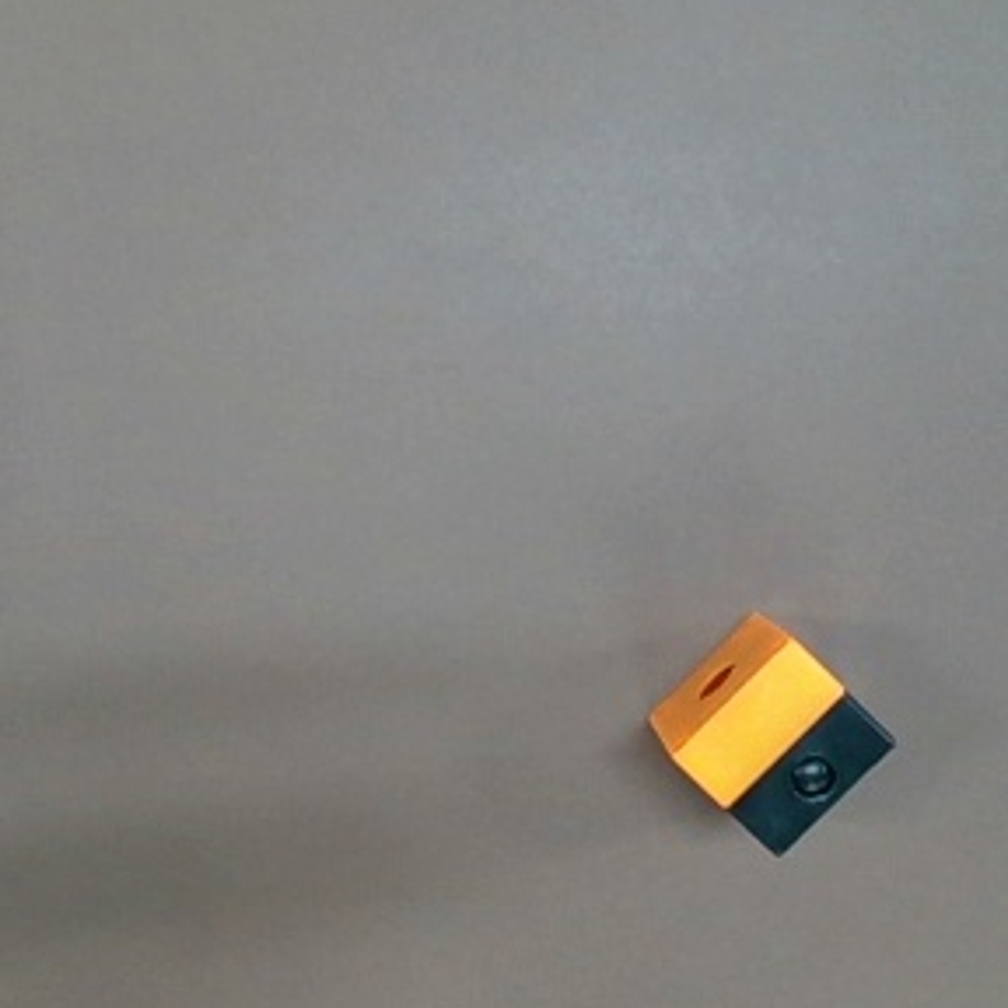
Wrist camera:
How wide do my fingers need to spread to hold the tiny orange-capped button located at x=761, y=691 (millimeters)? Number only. 71
